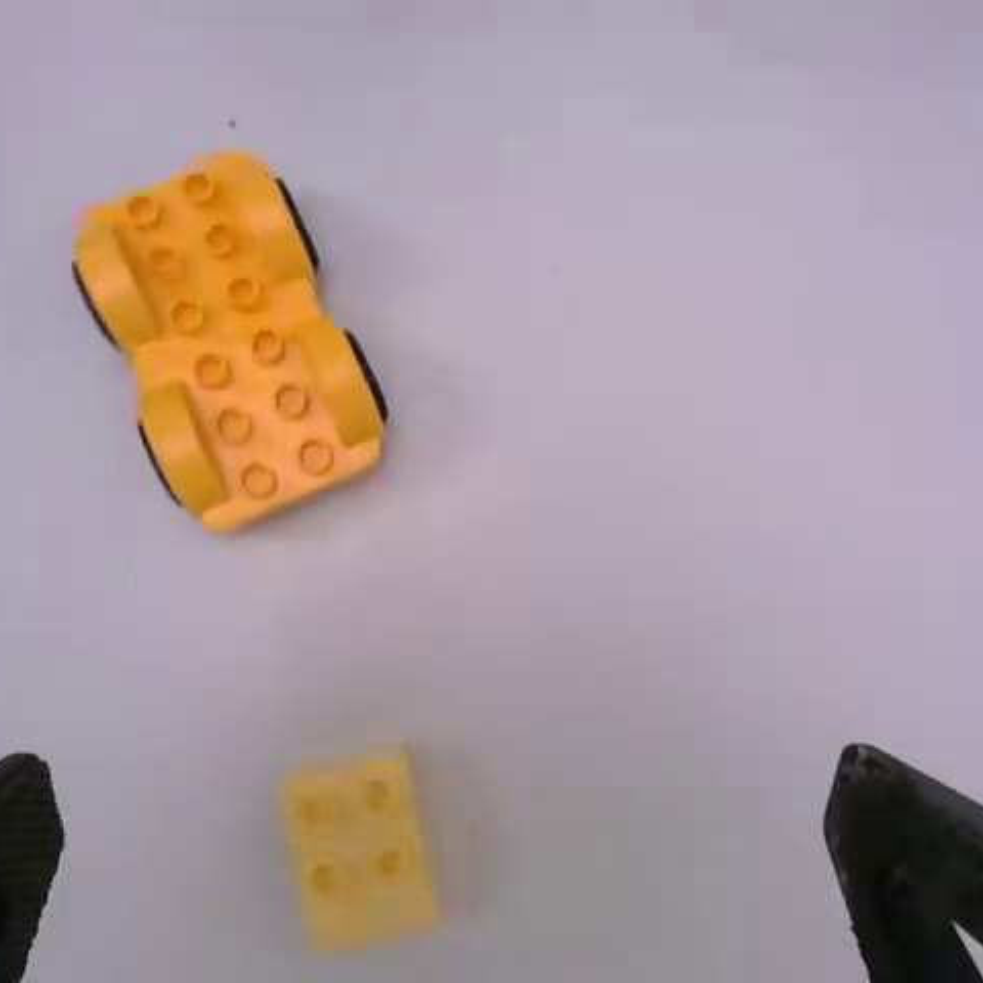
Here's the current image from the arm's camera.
**is the yellow two-by-two block at pixel (361, 848) more right than the gripper fingers
(A) Yes
(B) No**
(B) No

**In the end effector frame, what up/down move lines me up with the yellow two-by-two block at pixel (361, 848)?
(A) up: 0.089 m
(B) down: 0.089 m**
(B) down: 0.089 m

